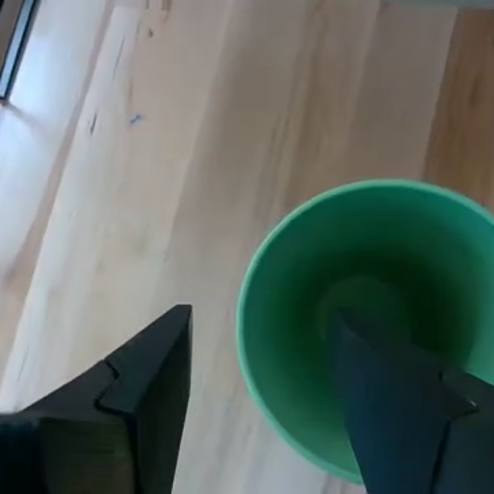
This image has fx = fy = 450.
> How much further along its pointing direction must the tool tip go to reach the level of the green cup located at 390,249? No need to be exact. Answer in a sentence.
The axial distance from the jaws to the green cup located at 390,249 is 7 centimetres.
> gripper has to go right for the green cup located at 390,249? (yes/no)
yes
